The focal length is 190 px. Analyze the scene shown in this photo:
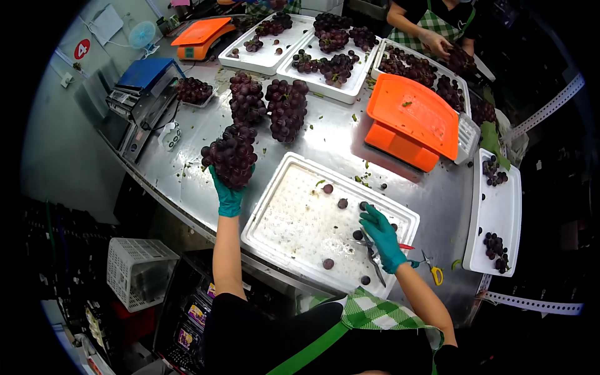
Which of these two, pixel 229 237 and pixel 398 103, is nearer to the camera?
pixel 229 237

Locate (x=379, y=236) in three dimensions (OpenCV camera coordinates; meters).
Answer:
(0.131, 0.088, 0.356)

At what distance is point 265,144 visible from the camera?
57.7 centimetres

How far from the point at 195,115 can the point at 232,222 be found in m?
0.501

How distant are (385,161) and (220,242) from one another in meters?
0.518

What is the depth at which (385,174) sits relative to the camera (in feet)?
1.827

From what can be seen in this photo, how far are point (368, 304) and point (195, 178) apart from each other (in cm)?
61.0

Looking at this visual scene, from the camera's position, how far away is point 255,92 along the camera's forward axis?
1.621ft

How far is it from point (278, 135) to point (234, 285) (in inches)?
14.97

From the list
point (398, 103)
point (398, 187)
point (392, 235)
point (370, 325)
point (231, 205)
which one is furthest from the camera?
point (398, 187)

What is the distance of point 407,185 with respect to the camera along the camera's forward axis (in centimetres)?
55.4

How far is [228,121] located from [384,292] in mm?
735

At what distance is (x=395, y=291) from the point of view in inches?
17.30

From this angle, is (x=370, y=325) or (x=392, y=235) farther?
(x=392, y=235)

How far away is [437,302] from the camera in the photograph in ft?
0.888

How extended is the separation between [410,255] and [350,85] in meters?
0.609

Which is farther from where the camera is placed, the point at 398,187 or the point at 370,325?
the point at 398,187

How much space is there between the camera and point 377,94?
486 mm

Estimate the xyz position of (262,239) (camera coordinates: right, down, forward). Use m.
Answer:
(-0.137, 0.128, 0.496)

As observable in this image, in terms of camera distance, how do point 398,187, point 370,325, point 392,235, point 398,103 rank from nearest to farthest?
1. point 370,325
2. point 392,235
3. point 398,103
4. point 398,187

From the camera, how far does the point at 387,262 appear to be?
1.087 feet

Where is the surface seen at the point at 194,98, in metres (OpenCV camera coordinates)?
(-0.464, -0.367, 0.581)

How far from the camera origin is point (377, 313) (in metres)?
0.228
